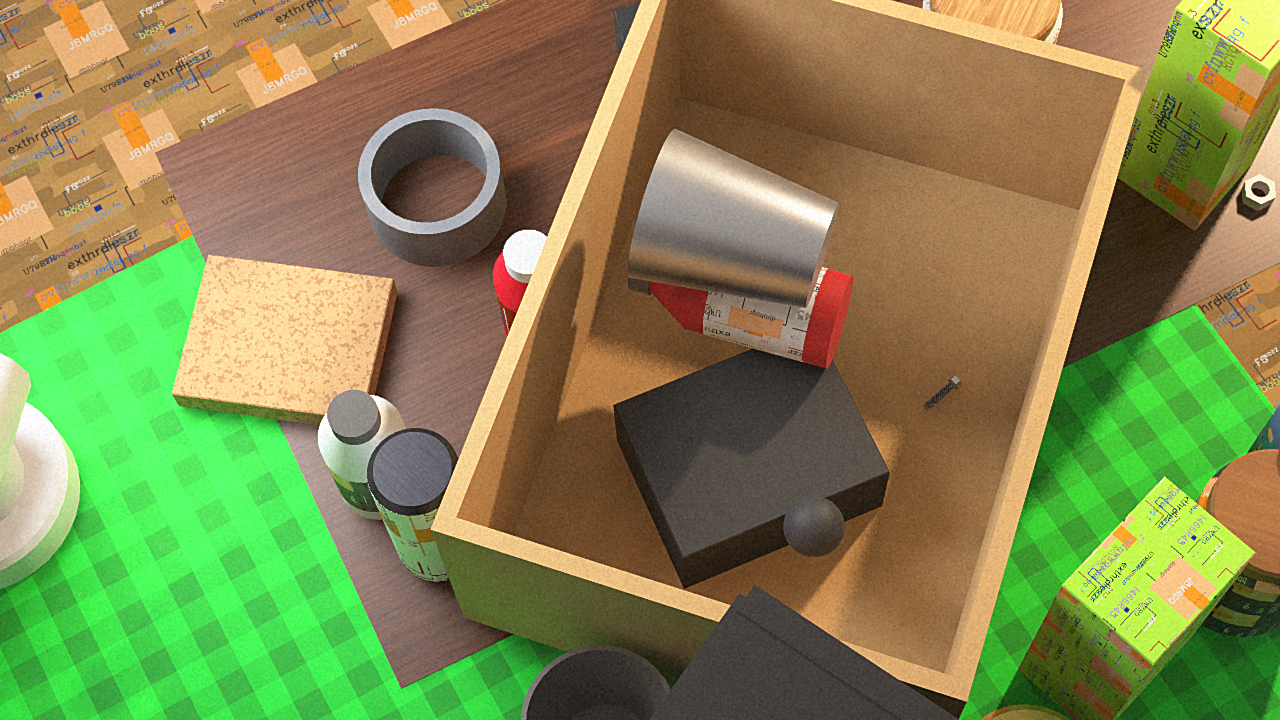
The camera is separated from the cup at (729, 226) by 117 cm.
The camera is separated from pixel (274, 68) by 221 cm.
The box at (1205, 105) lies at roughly 126 cm from the camera.
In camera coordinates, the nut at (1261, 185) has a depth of 139 cm.
